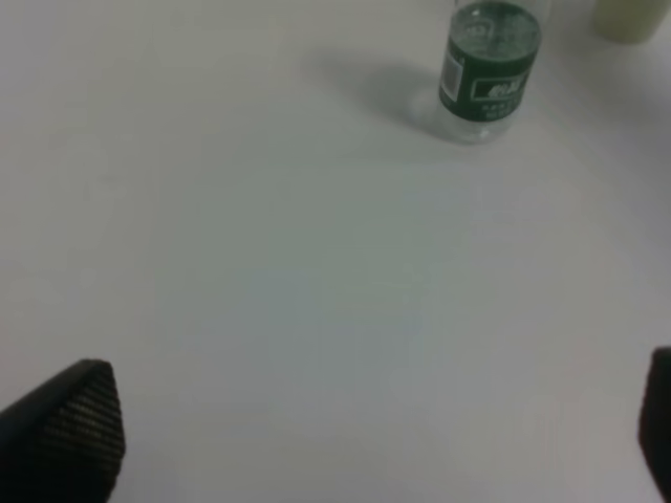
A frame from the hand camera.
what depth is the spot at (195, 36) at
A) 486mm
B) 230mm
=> A
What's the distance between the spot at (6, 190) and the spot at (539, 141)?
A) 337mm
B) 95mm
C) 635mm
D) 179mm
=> A
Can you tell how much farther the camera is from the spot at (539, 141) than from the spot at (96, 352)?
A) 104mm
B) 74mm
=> A
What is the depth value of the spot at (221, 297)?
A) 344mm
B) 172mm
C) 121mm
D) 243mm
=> A
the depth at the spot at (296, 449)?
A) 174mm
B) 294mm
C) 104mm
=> B
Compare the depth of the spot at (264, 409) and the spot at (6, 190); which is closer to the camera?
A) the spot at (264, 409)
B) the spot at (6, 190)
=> A
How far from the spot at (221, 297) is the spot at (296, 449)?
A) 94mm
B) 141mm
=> A
